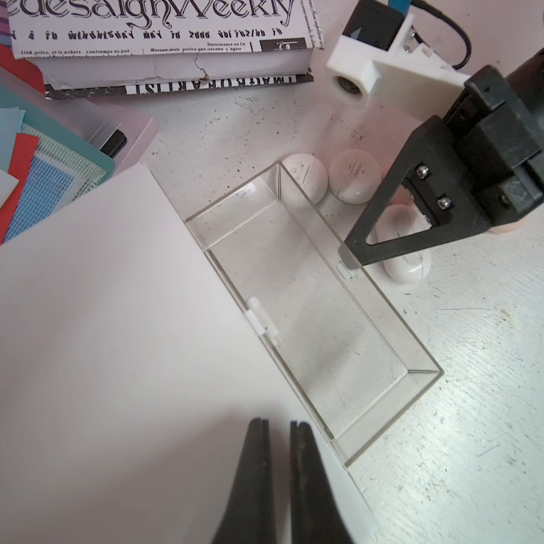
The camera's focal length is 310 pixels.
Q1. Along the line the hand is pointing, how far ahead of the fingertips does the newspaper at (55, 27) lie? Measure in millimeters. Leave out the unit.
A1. 226

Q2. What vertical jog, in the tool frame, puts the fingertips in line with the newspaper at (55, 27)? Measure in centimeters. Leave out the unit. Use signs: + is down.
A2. -13.7

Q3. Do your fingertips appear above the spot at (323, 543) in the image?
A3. yes

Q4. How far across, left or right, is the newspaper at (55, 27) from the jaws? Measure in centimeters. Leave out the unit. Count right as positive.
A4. -18.7

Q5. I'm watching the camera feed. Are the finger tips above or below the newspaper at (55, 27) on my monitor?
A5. below

